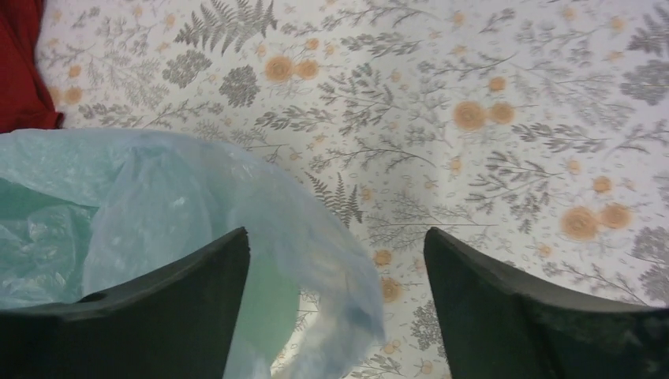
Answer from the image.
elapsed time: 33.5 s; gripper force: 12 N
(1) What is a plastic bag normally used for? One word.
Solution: Carrying
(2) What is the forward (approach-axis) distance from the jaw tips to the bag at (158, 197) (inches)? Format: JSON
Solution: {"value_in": 1.0}
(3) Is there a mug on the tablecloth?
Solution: No, there's no mug.
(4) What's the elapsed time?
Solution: 33.5 s
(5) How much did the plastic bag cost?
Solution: I can't tell the bag's price from the photo.
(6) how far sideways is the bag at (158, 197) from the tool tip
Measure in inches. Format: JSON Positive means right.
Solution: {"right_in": -3.5}
